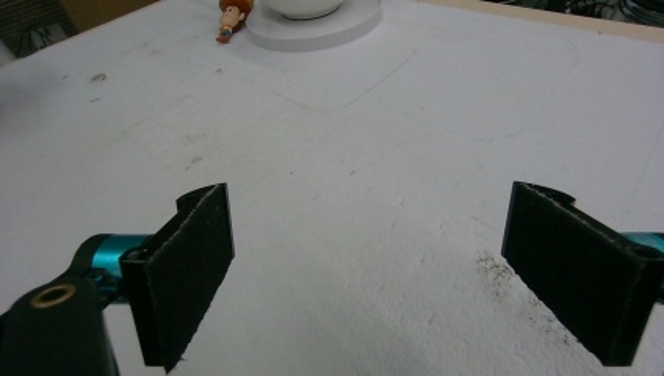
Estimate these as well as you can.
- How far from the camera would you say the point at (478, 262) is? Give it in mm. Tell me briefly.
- Around 179 millimeters.
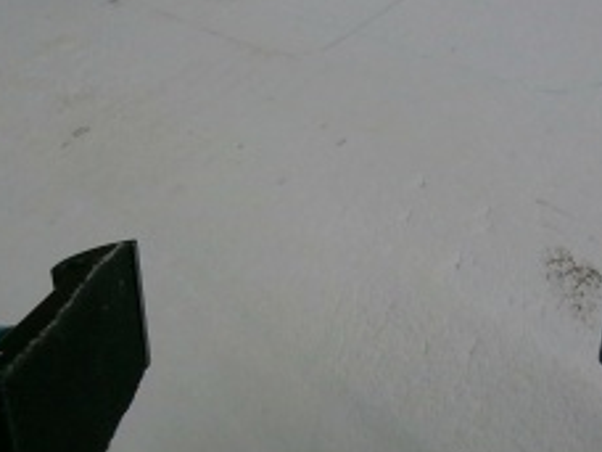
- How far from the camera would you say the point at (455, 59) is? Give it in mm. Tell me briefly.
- Around 277 millimeters.
